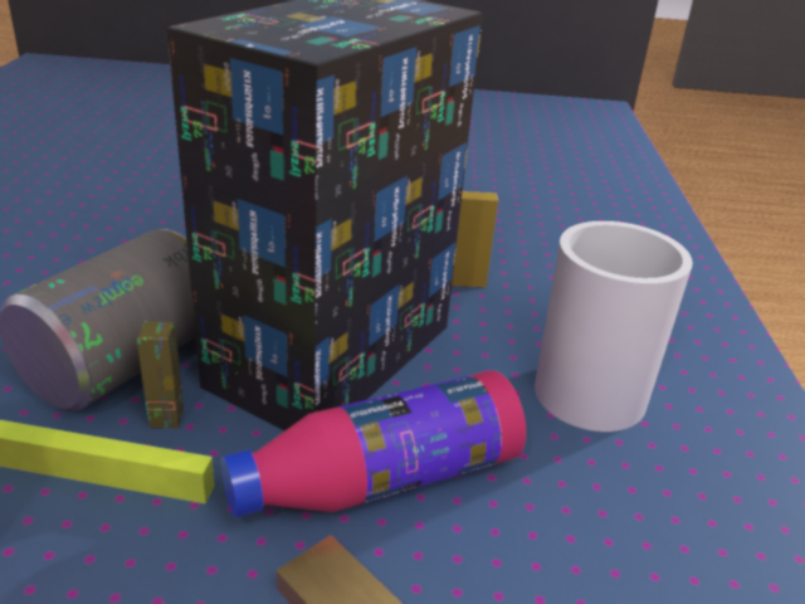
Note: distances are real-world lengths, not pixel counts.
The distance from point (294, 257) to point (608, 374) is 19.3 cm.
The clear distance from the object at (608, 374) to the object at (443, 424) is 4.7 cm.
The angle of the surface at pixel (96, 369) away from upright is 4 deg.
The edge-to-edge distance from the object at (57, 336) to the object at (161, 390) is 1.2 cm.
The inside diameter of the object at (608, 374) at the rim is 6.4 cm.
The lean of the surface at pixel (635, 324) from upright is 1 deg.
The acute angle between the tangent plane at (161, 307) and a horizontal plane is 66 deg.
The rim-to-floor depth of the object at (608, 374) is 10.0 cm.
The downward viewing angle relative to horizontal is 32 deg.
